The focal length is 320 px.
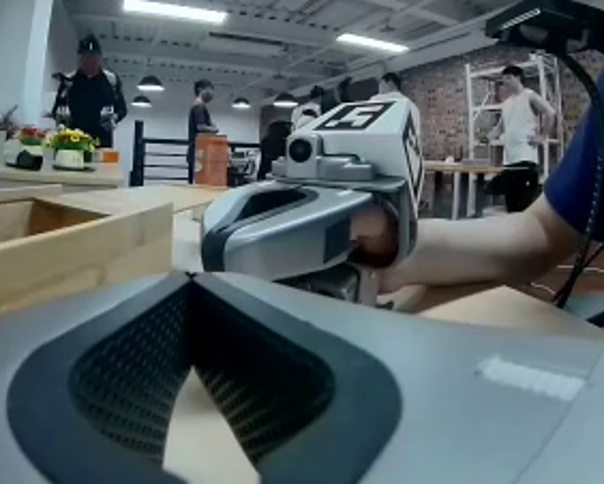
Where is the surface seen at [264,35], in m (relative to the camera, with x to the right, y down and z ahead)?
(-0.343, -2.648, 3.676)

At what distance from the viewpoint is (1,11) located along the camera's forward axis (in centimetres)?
112.1

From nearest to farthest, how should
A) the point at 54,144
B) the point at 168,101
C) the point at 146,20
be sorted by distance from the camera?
the point at 54,144
the point at 146,20
the point at 168,101

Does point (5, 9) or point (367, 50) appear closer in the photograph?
point (5, 9)

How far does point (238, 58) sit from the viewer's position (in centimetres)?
397.3

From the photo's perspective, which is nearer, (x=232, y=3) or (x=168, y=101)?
(x=232, y=3)

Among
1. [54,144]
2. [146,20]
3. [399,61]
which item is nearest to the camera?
[54,144]

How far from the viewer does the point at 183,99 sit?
394.6 cm

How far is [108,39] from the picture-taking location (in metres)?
3.097

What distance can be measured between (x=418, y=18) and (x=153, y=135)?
403.7cm

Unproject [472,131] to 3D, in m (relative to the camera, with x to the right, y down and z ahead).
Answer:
(2.272, -1.255, 4.147)

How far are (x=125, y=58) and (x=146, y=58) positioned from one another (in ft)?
0.989

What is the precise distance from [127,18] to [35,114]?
7.453ft

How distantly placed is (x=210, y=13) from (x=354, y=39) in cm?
204.9

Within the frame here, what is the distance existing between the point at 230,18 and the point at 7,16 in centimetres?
287.5

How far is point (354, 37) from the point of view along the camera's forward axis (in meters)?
3.904

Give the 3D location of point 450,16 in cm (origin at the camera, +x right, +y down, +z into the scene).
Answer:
(207.6, -256.2, 350.1)

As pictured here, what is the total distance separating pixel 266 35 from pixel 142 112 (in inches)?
79.85

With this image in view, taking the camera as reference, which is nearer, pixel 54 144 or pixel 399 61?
pixel 54 144

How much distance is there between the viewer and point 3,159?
880mm

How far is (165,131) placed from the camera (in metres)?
3.968

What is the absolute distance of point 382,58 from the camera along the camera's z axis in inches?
181.14

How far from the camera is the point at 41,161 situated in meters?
0.877
